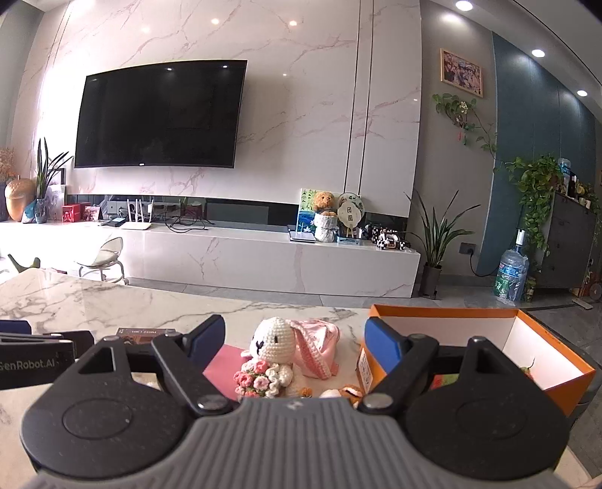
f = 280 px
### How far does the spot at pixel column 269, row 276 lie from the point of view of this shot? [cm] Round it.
166

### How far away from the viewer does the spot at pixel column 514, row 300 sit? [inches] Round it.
69

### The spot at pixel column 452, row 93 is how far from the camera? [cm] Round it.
167

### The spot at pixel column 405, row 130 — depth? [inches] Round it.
68

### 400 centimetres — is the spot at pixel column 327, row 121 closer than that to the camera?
Yes.

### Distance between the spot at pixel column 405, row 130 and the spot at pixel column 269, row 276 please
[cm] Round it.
135

